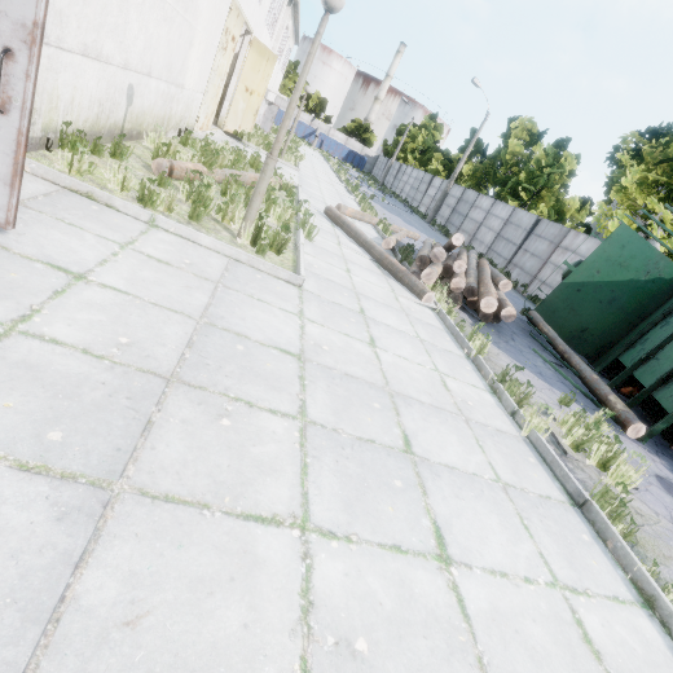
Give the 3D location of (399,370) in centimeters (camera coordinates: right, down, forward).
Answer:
(77, 42, 497)

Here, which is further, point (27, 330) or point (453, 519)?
point (453, 519)

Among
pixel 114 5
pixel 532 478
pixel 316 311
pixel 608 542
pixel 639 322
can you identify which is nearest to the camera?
pixel 608 542

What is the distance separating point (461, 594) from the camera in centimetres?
243

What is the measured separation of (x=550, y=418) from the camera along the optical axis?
16.2 ft

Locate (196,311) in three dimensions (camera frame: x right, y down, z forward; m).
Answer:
(-1.32, -0.23, 3.99)

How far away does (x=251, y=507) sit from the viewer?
233 centimetres

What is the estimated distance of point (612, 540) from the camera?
3602 millimetres

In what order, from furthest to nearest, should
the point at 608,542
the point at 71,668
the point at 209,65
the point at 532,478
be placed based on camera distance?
the point at 209,65, the point at 532,478, the point at 608,542, the point at 71,668

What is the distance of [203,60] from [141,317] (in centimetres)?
1167

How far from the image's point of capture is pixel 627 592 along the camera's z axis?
3175mm

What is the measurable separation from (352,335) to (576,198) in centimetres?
3186

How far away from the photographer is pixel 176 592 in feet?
5.85

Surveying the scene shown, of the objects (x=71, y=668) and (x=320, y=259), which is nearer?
(x=71, y=668)

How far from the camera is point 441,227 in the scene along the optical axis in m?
33.1

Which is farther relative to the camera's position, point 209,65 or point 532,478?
point 209,65

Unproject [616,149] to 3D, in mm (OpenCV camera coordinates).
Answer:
(13724, -9118, 19950)

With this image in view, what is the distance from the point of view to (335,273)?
7.46m

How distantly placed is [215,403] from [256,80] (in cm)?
2064

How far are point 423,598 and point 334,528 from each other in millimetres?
634

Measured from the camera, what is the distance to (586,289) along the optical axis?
11520 mm

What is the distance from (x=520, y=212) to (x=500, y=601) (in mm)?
26001

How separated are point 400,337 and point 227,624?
4.71m
